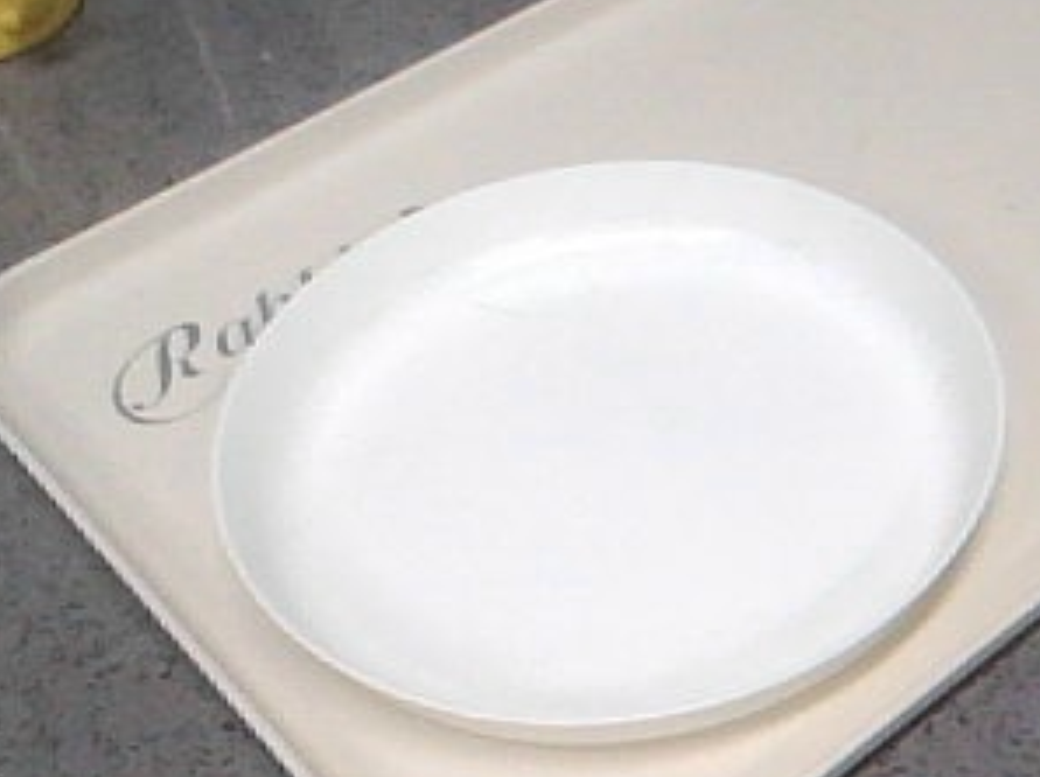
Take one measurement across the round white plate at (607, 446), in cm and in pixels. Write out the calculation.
Real size ≈ 18.1 cm
Opposite edges: (218, 449), (999, 449)
Size in the image = 999 − 218 = 781 px
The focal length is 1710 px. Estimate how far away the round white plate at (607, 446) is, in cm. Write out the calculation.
Depth = focal length × real size ÷ size in the image = 1710 × 18.1 ÷ 781 = 39.6 cm
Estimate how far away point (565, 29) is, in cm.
53.2
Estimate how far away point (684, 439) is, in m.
0.414
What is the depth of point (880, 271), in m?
0.433
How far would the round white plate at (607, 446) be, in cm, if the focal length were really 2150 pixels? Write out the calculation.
Depth = focal length × real size ÷ size in the image = 2150 × 18.1 ÷ 781 = 49.8 cm
